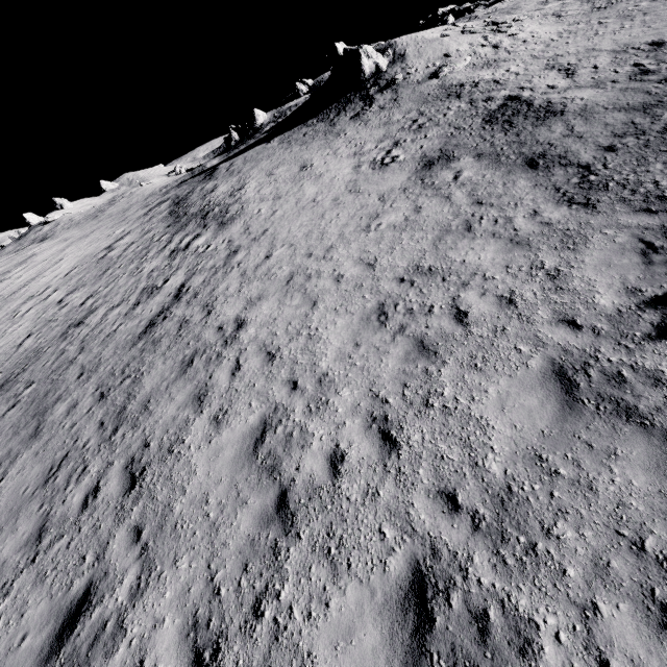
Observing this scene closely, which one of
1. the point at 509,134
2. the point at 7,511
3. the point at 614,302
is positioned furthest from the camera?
the point at 509,134

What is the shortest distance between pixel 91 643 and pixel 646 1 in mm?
35888

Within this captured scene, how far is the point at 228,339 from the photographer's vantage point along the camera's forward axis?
1009cm

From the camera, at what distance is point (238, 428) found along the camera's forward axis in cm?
743

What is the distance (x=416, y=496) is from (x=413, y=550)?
0.73 meters

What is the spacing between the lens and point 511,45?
22703mm

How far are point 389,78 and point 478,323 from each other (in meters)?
27.5

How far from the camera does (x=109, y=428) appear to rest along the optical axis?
8984mm

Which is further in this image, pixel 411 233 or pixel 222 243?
pixel 222 243

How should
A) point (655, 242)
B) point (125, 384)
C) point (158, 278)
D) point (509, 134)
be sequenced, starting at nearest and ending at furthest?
point (655, 242), point (125, 384), point (509, 134), point (158, 278)

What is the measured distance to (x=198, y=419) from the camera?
26.4 feet

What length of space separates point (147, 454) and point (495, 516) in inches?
289

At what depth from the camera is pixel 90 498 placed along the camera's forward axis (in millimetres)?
7430

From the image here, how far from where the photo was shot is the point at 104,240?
2470cm

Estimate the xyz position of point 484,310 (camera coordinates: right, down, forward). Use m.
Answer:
(3.34, -0.52, 7.40)

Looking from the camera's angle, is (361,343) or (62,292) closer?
(361,343)

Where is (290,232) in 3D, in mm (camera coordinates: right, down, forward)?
(-1823, -4238, 14055)

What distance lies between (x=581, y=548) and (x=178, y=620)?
5692 mm

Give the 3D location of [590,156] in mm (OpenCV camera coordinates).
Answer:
(7980, -5487, 10359)

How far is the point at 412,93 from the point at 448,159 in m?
12.9

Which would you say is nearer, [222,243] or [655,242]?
[655,242]

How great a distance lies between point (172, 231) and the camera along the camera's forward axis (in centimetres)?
1998

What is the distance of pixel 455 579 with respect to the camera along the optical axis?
167 inches
